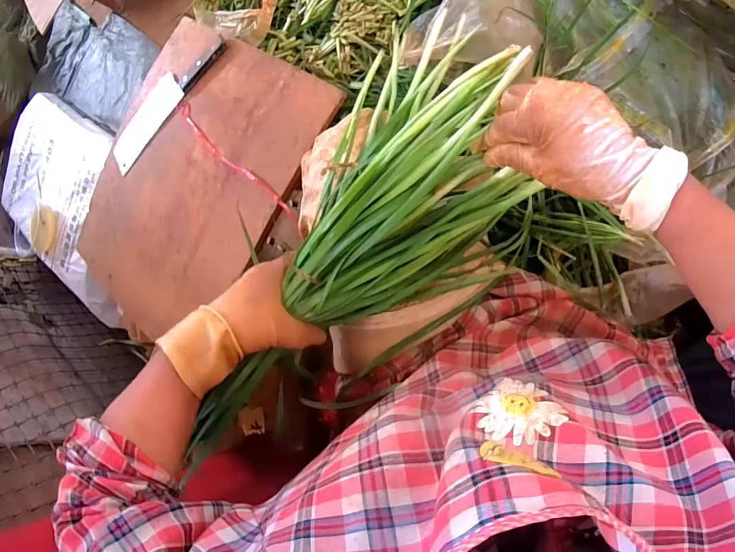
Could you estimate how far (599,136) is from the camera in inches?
8.59

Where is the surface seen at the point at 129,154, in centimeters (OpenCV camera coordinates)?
(-40.4, -18.8, 61.0)

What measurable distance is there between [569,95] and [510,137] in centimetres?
4.9

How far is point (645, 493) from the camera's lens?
156mm

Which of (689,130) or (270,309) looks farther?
(689,130)

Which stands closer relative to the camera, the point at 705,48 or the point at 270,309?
the point at 270,309

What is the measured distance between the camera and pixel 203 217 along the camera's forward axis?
0.56 metres

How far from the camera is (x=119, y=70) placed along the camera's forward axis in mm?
979

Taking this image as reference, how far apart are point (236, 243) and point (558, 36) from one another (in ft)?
1.72

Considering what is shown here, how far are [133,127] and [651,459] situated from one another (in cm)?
77.5

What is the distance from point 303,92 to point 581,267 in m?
0.45

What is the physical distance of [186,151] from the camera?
573 mm

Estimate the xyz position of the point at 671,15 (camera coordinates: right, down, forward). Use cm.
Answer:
(44.7, -40.1, 43.6)

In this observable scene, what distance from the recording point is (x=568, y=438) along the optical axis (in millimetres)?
200

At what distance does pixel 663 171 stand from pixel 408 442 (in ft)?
0.73

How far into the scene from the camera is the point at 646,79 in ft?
1.53

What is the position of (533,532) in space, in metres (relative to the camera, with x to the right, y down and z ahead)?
(0.071, 0.122, 0.163)

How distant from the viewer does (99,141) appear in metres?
0.77

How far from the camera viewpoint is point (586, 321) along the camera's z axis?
354mm

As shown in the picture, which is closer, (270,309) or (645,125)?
(270,309)

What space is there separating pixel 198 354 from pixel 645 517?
299mm
